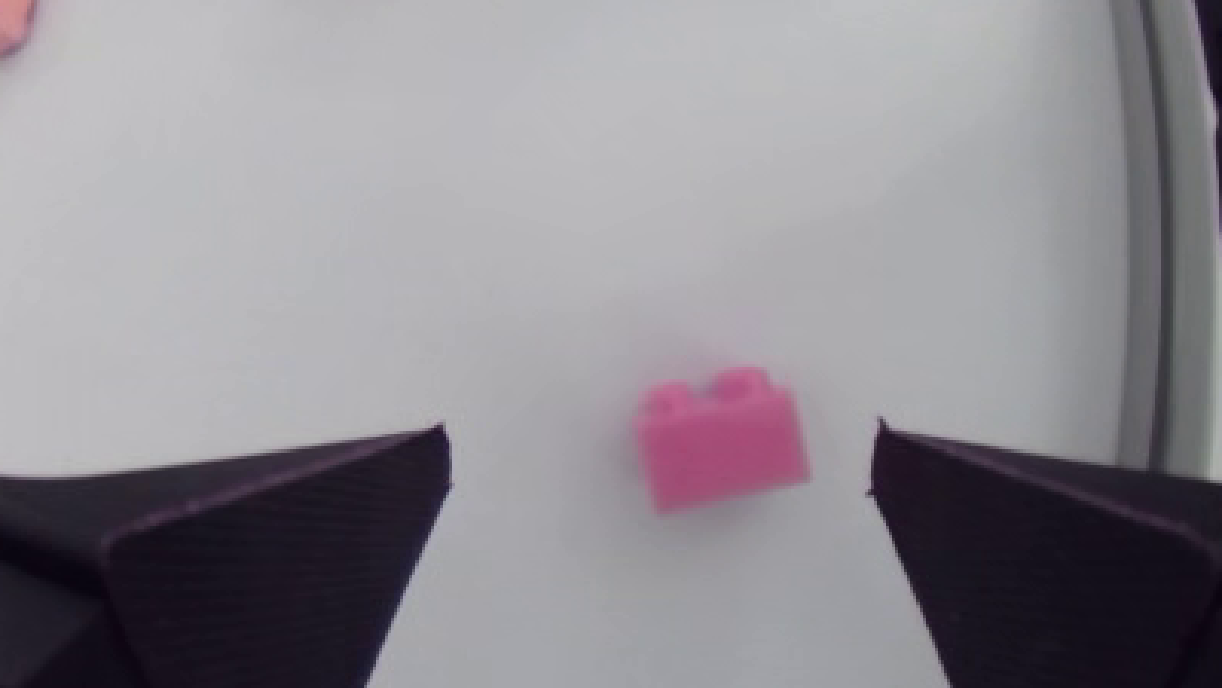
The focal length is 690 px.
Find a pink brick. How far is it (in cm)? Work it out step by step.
Pixel: (725, 435)
Opposite edges: (643, 452), (799, 419)
Apparent size = sqrt((799 - 643)^2 + (452 - 419)^2) = 159 px
True size: about 3.1 cm
Distance from the camera = focal length * true size / apparent size = 690 * 3.1 / 159 = 13.5 cm
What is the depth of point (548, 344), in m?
0.163
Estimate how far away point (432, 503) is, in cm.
9.8
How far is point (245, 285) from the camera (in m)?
0.164
